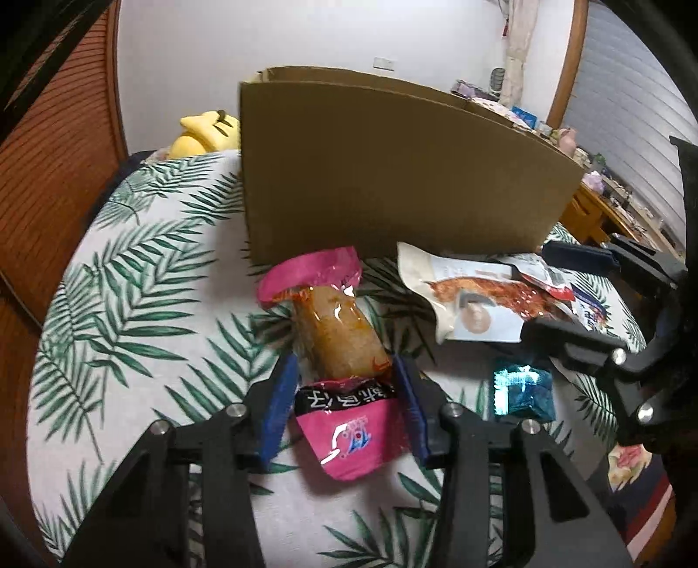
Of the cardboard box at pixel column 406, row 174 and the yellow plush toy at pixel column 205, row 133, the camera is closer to the cardboard box.
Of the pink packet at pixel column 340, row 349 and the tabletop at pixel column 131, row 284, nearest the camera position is the pink packet.
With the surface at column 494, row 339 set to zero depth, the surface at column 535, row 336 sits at -0.04 metres.
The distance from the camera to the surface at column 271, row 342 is 0.15 metres.
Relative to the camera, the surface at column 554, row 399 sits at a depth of 0.14 metres.
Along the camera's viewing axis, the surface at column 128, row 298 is 0.14 metres out.
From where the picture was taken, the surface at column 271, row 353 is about 0.14 metres away.
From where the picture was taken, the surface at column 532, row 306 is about 0.15 metres away.
